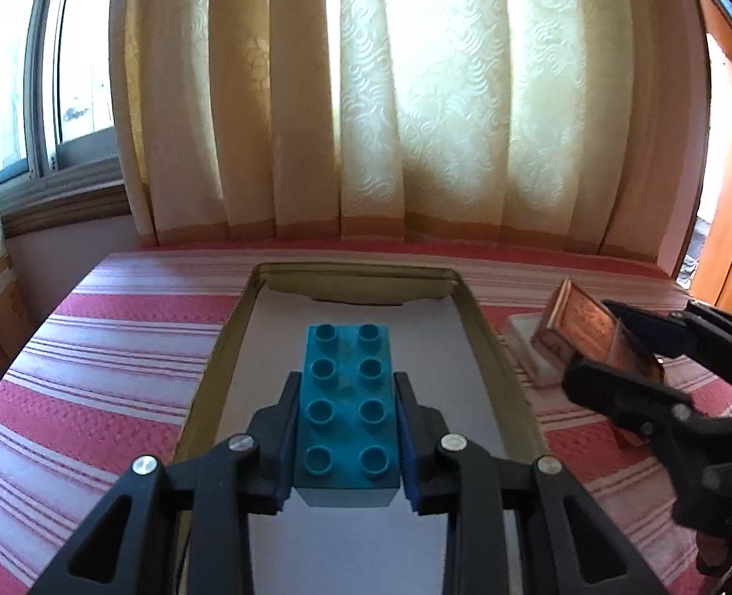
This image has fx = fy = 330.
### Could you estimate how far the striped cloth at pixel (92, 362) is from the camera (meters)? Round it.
About 0.22m from the camera.

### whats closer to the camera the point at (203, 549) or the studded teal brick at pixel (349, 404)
The point at (203, 549) is nearer the lens.

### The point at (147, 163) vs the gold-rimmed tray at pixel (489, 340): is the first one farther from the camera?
yes

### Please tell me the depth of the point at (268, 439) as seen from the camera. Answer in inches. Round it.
Roughly 3in.

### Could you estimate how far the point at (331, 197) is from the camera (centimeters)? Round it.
42cm, roughly.

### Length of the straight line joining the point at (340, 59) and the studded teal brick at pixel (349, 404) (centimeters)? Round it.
Approximately 38cm.

